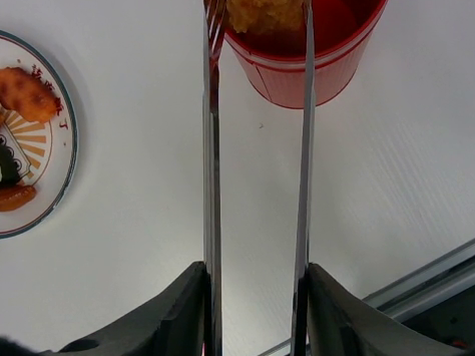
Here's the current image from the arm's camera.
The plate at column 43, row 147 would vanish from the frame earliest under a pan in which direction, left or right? right
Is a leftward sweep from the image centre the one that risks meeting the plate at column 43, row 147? yes
